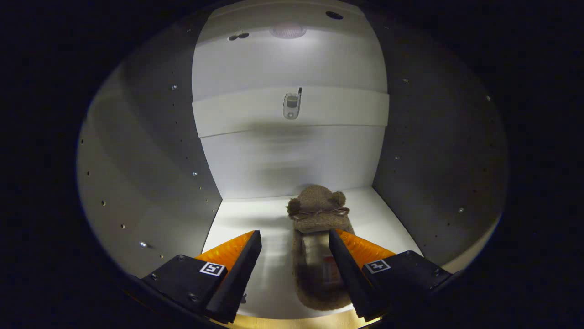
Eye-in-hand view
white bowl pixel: Not in frame
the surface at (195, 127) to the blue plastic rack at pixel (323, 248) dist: Not in the image
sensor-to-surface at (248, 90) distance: 7.2 inches
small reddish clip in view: No
